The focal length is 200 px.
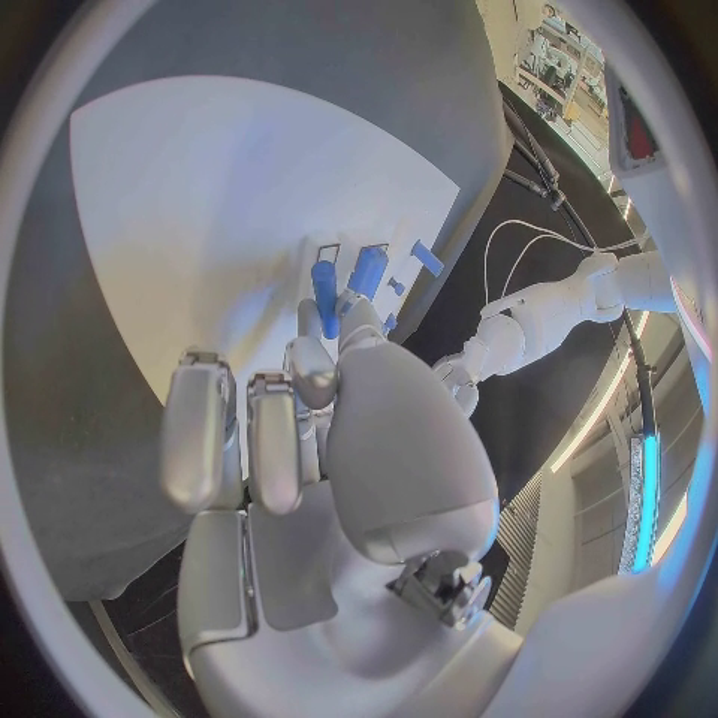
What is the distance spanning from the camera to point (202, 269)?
0.077m

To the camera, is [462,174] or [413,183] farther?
[462,174]

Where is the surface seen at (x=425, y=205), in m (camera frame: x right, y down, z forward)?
(0.088, -0.145, 0.203)

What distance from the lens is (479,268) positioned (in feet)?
1.991

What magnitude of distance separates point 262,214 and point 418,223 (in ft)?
0.642

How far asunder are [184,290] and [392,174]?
157 mm

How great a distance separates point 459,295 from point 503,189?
351mm

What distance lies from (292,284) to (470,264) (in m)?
0.713

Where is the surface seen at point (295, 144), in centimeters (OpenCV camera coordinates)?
(-2.7, -8.2, 7.4)

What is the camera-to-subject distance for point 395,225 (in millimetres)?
185

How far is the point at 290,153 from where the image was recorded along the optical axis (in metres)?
0.075

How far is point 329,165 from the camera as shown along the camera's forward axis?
0.094 m

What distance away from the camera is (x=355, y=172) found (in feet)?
0.362

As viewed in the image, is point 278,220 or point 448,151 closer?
point 278,220

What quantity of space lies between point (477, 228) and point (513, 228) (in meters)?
0.128

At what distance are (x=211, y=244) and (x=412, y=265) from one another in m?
0.273

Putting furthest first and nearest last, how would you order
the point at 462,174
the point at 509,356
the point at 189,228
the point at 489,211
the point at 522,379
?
the point at 522,379 > the point at 489,211 > the point at 509,356 > the point at 462,174 > the point at 189,228

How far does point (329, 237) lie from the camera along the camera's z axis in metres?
0.132

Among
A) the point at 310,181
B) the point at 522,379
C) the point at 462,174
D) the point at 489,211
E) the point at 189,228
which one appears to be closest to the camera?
the point at 189,228

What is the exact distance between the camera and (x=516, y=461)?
0.810 m

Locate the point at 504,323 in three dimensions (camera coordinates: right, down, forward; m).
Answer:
(0.265, -0.048, 0.288)

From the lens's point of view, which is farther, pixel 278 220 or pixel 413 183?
pixel 413 183

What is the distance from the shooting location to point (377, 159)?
114mm
